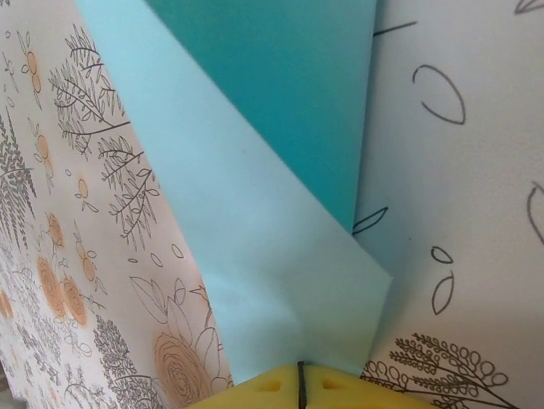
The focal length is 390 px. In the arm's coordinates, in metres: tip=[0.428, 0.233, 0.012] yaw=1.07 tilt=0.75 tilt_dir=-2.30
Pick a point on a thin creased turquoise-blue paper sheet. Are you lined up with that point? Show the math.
Thin creased turquoise-blue paper sheet: at (296, 292)
Spot straight below the gripper: (307, 378)
Offset right in the image ≈ 0.002 m
Offset up in the image ≈ 0.026 m
Image right, in the arm's axes = (cos(yaw), sin(yaw)) = (cos(1.07), sin(1.07)) = (0.480, 0.877)
Image up, in the arm's axes = (-sin(yaw), cos(yaw)) = (-0.877, 0.480)
Move = offset right × image right + offset up × image up = 0.002 × (0.480, 0.877) + 0.026 × (-0.877, 0.480) = (-0.022, 0.014) m
Goal = tip + move = (0.428, 0.233) + (-0.022, 0.014) = (0.406, 0.247) m
Length of the move = √((-0.022)² + 0.014²) = 0.026 m
Lined up (within 0.02 m)? 0.026 ≥ 0.02, so no
